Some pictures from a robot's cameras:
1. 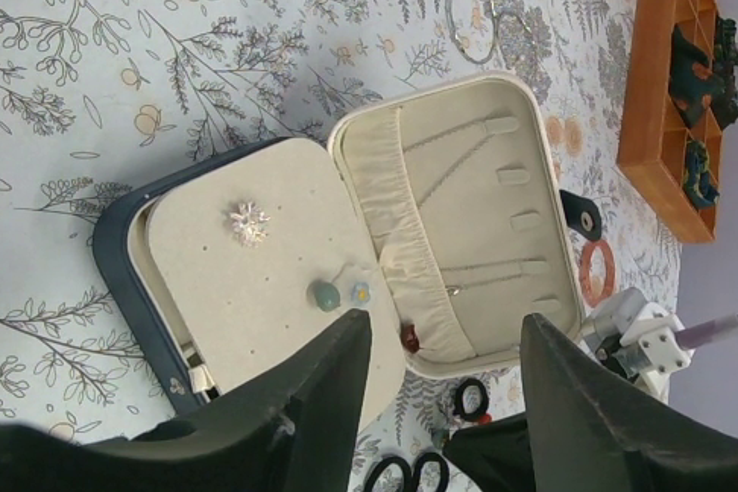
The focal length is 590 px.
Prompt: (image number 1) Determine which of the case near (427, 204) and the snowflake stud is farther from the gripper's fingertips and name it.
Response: case

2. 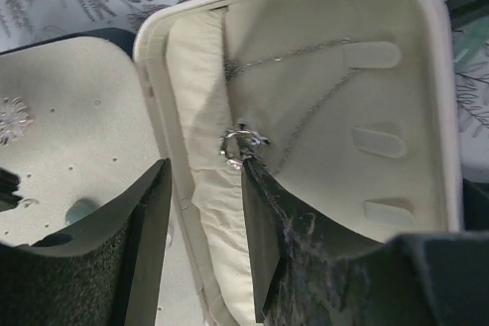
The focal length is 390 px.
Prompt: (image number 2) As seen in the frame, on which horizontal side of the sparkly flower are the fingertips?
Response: right

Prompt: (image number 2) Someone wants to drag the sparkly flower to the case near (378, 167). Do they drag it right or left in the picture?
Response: right

